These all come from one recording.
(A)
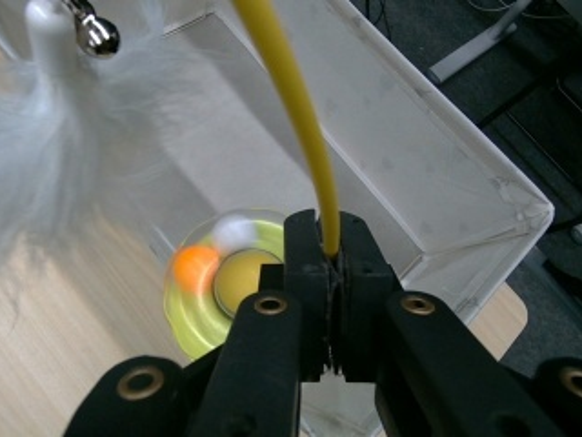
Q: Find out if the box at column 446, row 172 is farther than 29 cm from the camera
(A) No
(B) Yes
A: B
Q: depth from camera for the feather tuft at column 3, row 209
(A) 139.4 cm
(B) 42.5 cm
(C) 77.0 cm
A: B
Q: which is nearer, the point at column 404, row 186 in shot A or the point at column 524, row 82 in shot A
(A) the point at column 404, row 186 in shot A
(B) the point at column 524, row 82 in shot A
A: A
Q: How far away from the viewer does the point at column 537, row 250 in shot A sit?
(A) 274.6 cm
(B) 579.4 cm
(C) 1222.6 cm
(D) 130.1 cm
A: D
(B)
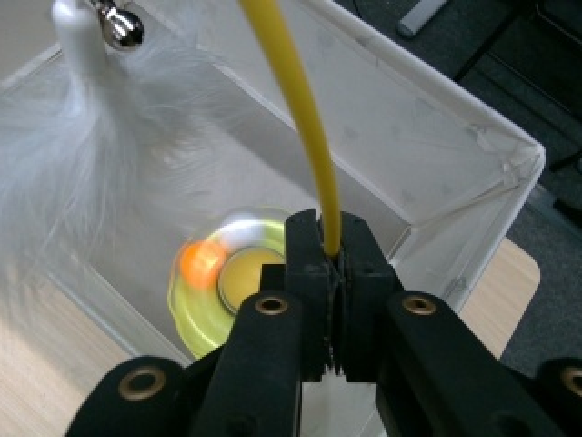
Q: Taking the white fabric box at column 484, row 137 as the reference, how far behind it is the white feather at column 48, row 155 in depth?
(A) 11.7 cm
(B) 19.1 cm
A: A
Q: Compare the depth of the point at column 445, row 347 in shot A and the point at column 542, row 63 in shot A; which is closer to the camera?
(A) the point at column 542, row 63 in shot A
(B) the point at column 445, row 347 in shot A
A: B
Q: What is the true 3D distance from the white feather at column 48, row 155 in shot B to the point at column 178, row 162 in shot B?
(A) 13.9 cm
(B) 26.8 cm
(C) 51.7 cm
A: A
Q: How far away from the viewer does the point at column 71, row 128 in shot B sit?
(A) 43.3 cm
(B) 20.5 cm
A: A
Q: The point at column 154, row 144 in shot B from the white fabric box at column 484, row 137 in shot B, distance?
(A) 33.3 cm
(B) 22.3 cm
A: A
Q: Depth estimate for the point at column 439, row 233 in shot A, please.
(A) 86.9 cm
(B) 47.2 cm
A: B
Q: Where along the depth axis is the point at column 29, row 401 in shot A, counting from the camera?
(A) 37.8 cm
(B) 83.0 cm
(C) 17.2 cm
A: A
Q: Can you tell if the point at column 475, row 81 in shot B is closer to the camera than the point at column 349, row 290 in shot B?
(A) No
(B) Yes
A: A
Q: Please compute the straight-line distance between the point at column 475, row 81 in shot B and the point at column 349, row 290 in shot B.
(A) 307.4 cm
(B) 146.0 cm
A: B
